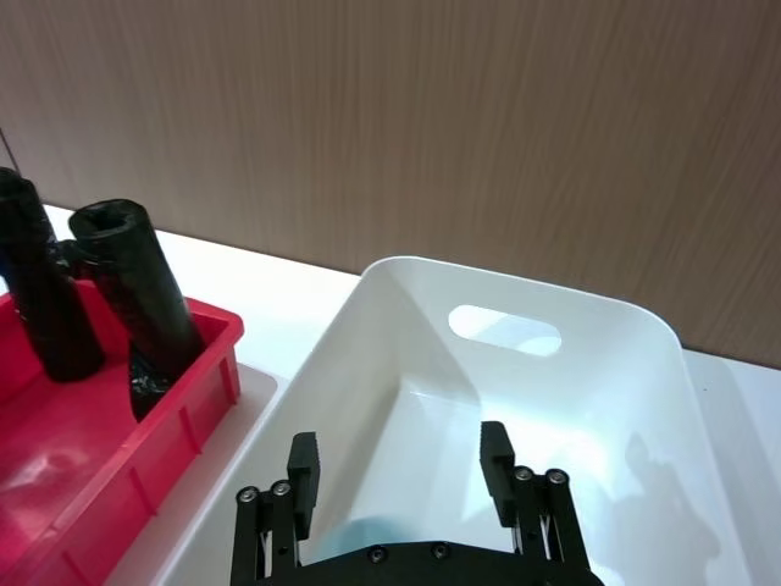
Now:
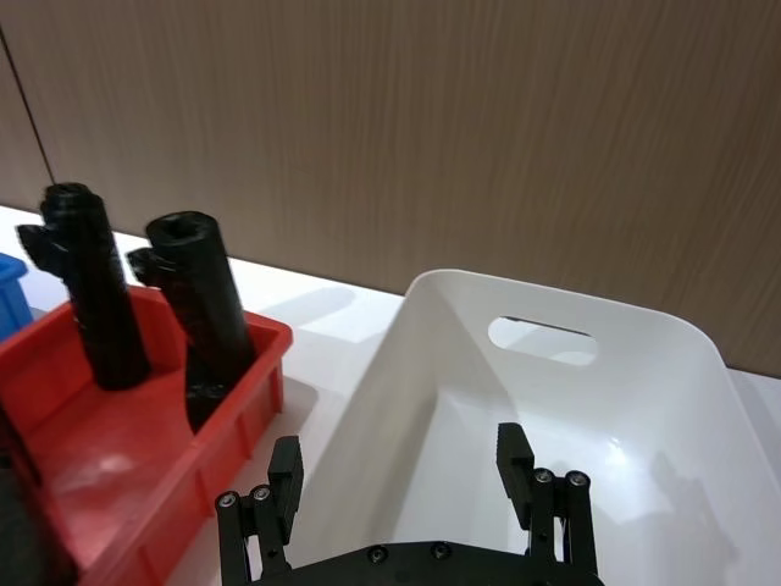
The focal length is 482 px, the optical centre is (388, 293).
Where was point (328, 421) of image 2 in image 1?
hidden
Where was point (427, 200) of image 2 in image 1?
[394, 180]
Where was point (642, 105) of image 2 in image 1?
[615, 78]
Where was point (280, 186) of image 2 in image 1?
[243, 165]
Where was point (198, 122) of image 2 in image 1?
[155, 99]
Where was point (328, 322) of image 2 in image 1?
[294, 308]
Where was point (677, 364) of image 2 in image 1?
[641, 355]
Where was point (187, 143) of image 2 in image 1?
[145, 121]
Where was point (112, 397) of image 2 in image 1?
[63, 389]
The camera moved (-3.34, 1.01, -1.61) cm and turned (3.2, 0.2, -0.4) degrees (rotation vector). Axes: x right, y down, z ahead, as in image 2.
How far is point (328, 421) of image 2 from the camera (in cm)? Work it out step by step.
Same point in image 1: hidden, so can't triangulate
Estimated depth ≈ 37.7 cm
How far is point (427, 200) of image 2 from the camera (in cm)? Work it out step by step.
Same point in image 1: (394, 180)
Lens distortion: small
Without the rotation = (394, 180) rotated by (-3.2, -0.2, 0.4) degrees = (393, 208)
Disparity in x = 393 - 427 = -34 px
Pixels from centre = 393 - 388 = 5 px
Depth = (focal length × move right - pixels from centre × move ahead) / disparity = (482 × (-3.34) - 5 × (-1.61)) / (-34) = (-1609.88 - (-8.05)) / (-34) = -1601.83 / (-34) = 47.1 cm
